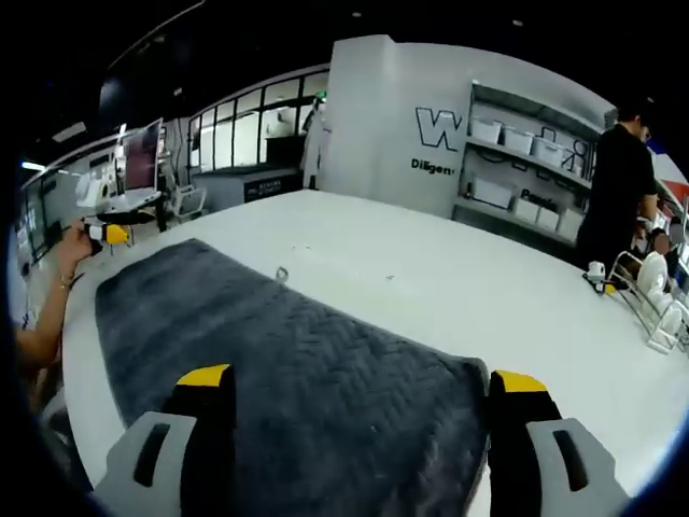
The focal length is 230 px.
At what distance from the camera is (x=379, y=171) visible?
247.1cm

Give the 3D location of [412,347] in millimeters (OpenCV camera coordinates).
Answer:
(70, 98, 268)

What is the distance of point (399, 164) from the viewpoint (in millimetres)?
2370

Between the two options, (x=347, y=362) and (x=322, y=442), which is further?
(x=347, y=362)

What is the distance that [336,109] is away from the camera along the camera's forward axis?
7.359ft

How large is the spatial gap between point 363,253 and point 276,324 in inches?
10.94

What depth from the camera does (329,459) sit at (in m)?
0.141

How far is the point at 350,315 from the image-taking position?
1.062 ft

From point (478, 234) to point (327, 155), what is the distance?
231.1 centimetres

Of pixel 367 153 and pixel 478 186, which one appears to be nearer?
pixel 478 186

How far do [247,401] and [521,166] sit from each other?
2.716 m

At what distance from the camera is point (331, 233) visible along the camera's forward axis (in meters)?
0.598

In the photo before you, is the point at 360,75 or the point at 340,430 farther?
the point at 360,75

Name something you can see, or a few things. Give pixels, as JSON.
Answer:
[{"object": "dish rack", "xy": [657, 307]}]

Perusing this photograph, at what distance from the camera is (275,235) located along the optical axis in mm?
558

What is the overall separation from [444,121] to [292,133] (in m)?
2.572

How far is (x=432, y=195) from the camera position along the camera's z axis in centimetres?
236.2

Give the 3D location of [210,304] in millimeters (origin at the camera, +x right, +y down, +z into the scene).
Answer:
(-222, 54, 293)
